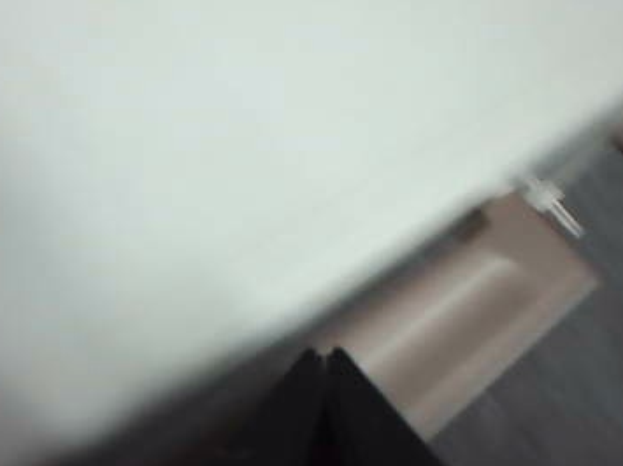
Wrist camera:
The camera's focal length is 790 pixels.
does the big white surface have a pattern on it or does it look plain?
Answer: plain, no pattern
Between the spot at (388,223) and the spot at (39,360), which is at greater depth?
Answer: The spot at (388,223)
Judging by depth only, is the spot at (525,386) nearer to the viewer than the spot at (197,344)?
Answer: Nope
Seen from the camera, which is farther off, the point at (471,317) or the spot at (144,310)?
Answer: The point at (471,317)
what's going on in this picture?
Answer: it's a blurry, tilted close-up with a big white surface filling the upper left, a pinkish-brown object with a recessed middle at the lower right, and dark gripper tips at the bottom.
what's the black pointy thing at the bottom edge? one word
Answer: gripper
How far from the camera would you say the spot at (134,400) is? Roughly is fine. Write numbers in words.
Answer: Eleven centimetres
